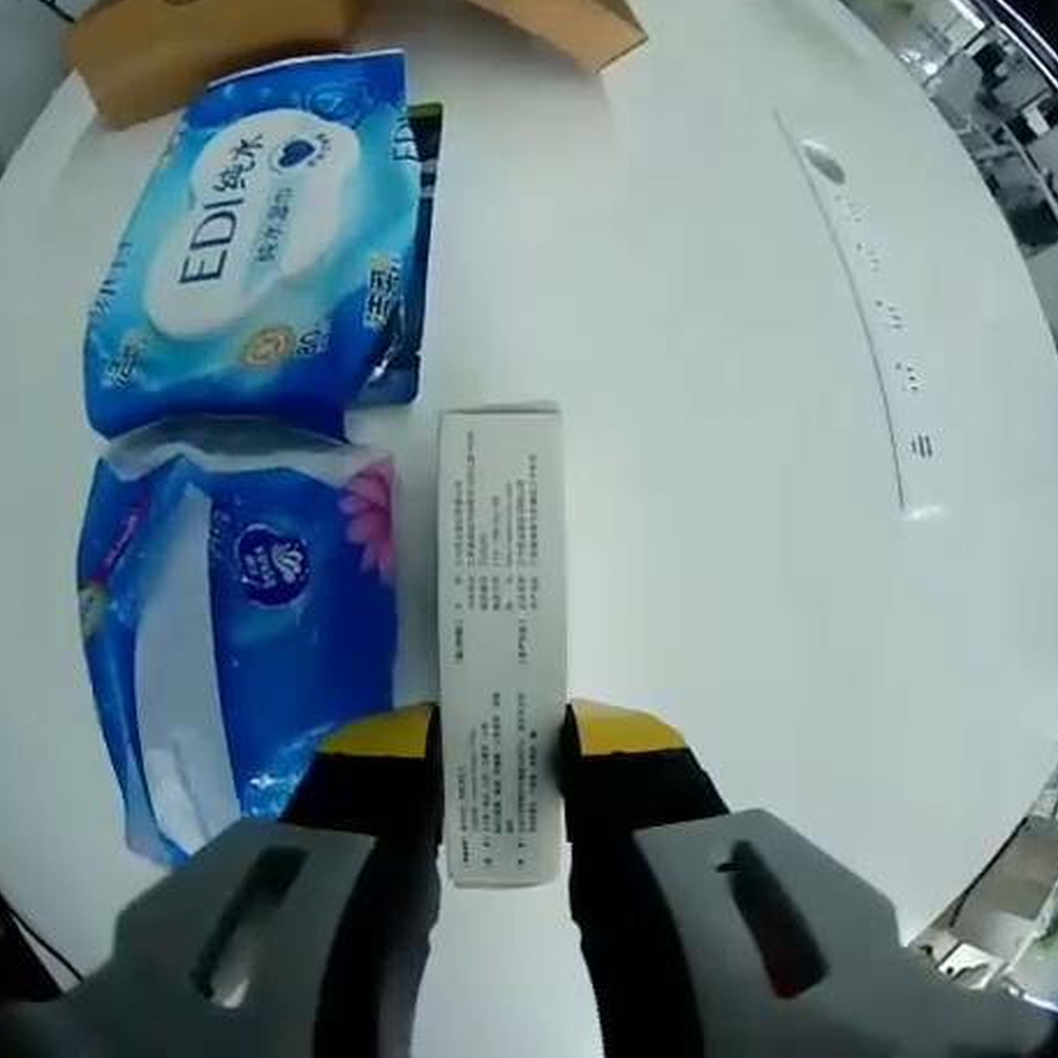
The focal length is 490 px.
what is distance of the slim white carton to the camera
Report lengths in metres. About 0.101 m.
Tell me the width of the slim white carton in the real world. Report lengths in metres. About 0.027 m.
